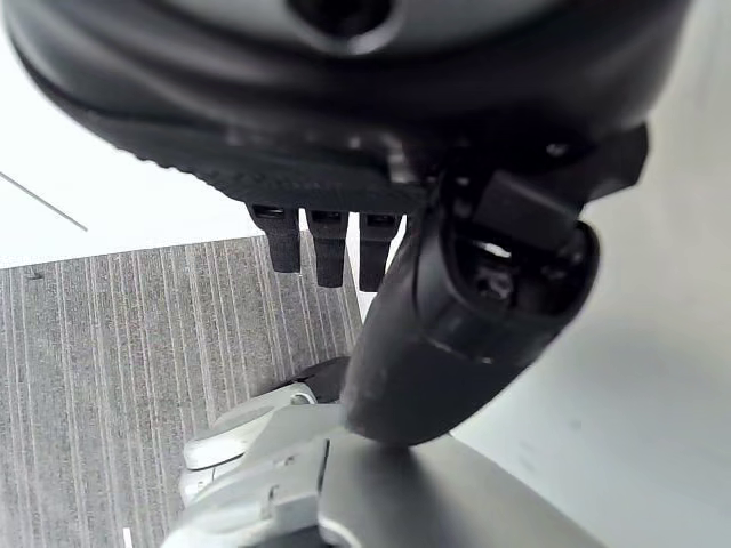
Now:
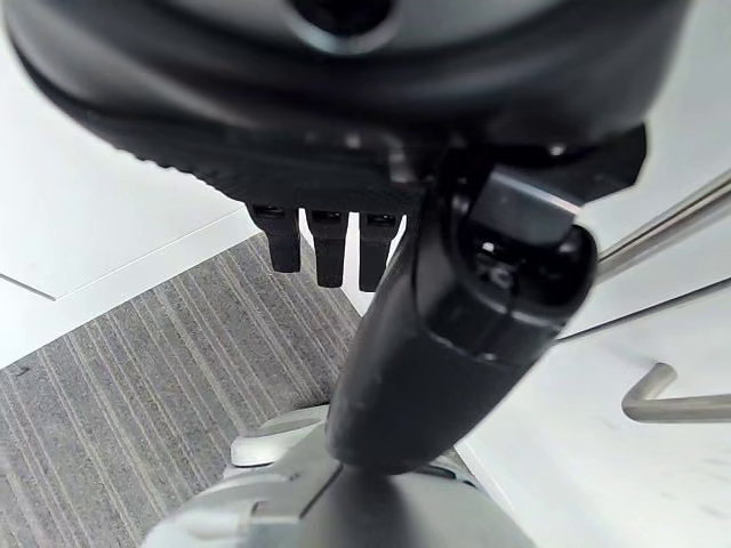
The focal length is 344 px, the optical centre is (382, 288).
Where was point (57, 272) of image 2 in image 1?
[98, 208]
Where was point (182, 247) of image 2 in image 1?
[226, 220]
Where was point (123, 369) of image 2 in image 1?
[127, 313]
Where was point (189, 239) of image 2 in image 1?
[236, 215]
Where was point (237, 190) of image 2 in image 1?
on the gripper
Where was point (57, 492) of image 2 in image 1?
[24, 404]
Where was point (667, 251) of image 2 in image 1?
out of view
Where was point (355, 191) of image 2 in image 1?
on the gripper
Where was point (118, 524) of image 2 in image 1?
[66, 457]
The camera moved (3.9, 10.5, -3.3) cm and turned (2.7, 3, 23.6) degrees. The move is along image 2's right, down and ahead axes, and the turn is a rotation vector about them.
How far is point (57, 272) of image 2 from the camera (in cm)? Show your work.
Match in image 1: (98, 208)
Lens distortion: small
With the camera's turn undone = (98, 208) rotated by (-2.7, -3, -23.6) degrees = (62, 350)
Parallax in y = 350 − 272 = 78 px
Pixels from centre = 350 − 288 = 62 px
Depth = (focal length × move down − pixels from centre × move ahead) / parallax = (344 × 10.5 − 62 × (-3.3)) / 78 = (3612 − (-204.6)) / 78 = 3816.6 / 78 = 48.9 cm
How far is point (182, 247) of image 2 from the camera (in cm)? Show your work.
Match in image 1: (226, 220)
Lens distortion: small
With the camera's turn undone = (226, 220) rotated by (-2.7, -3, -23.6) degrees = (193, 308)
Parallax in y = 308 − 247 = 61 px
Pixels from centre = 308 − 288 = 20 px
Depth = (focal length × move down − pixels from centre × move ahead) / parallax = (344 × 10.5 − 20 × (-3.3)) / 61 = (3612 − (-66)) / 61 = 3678 / 61 = 60.3 cm
